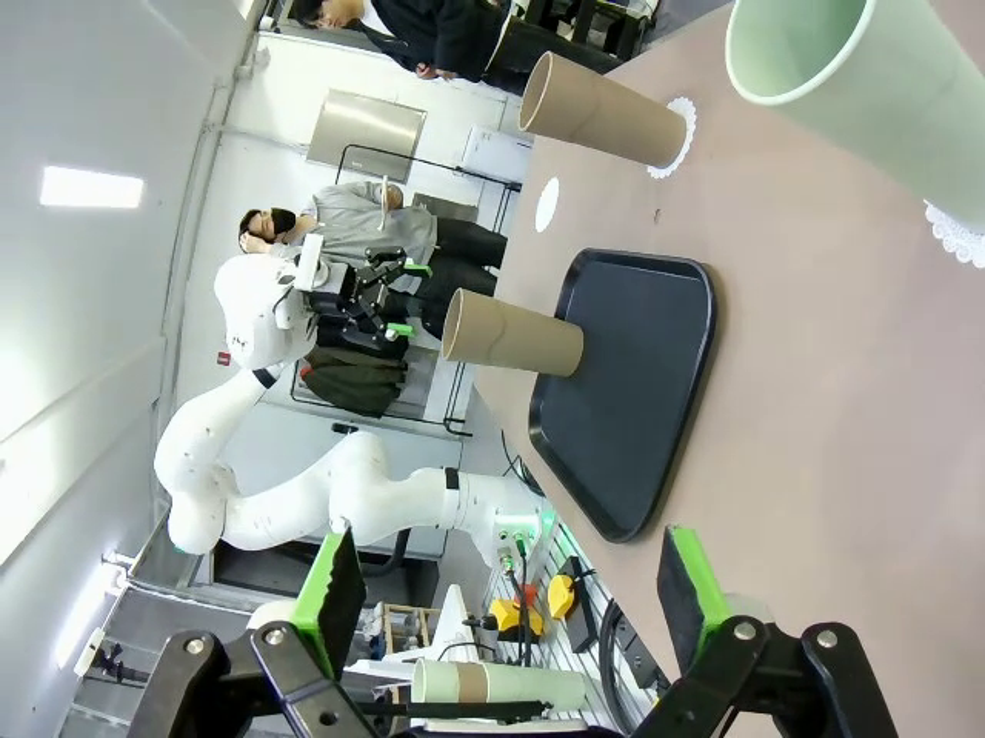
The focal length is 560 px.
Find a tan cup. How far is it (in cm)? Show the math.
Location: (490, 331)
Edges: (444, 322), (582, 349)
Apparent size = √((582 - 444)² + (349 - 322)²) = 141 px
Actual size ≈ 16.9 cm
Distance = focal length · actual size / apparent size = 560 · 16.9 / 141 = 67.1 cm
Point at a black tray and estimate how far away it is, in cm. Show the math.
Location: (607, 423)
Edges: (583, 509), (653, 257)
Apparent size = √((653 - 583)² + (509 - 257)²) = 262 px
Actual size ≈ 26.3 cm
Distance = focal length · actual size / apparent size = 560 · 26.3 / 262 = 56.2 cm
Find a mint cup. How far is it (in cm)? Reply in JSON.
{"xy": [873, 76], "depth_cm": 13.1}
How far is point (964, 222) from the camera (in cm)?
19.7
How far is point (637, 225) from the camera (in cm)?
58.7
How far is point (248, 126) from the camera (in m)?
3.636
